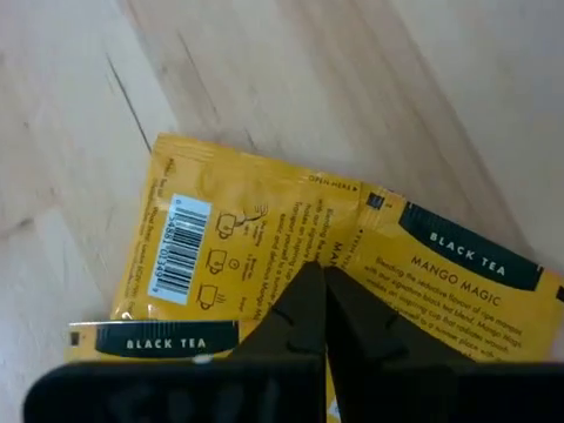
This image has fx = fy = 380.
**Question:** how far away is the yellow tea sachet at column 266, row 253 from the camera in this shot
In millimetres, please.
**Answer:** Depth: 113 mm.

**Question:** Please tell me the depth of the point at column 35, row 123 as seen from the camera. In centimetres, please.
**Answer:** 12 cm.

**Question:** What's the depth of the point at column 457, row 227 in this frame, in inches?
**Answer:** Somewhere near 4 in.

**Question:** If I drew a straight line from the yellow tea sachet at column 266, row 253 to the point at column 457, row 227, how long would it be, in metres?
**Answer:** I'd say 0.06 m.

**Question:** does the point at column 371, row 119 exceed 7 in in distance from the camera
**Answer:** no

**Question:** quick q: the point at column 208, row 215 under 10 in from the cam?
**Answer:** yes

